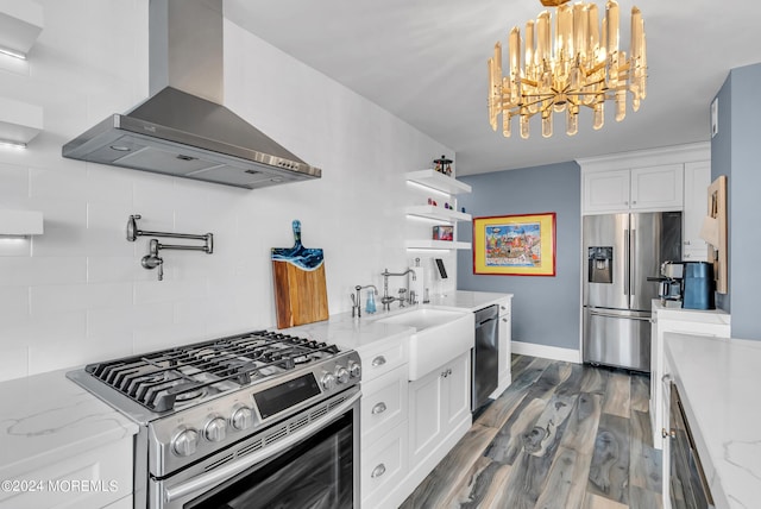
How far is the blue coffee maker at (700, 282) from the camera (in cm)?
272.1
